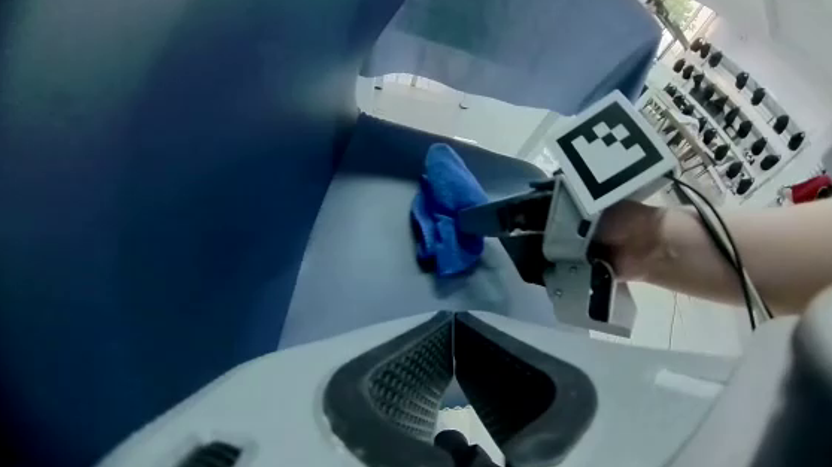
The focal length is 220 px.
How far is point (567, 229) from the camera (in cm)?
13.5
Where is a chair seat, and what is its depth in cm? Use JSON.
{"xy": [360, 275], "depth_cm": 21.2}
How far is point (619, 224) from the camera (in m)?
0.137
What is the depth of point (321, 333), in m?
0.169
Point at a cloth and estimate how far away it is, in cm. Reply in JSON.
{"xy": [449, 187], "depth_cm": 24.0}
